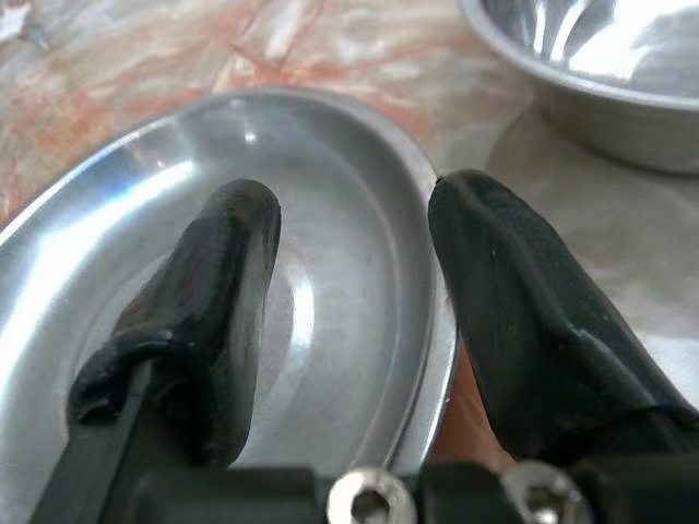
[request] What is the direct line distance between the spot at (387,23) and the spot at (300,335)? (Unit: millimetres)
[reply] Approximately 170mm.
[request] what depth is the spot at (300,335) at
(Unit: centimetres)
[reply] Roughly 13.6cm.
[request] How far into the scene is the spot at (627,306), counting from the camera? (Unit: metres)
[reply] Estimated at 0.109m.
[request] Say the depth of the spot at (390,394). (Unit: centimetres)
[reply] Close to 11.2cm.
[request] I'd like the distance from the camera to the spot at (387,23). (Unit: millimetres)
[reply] Looks like 220mm.
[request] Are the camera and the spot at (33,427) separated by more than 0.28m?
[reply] no
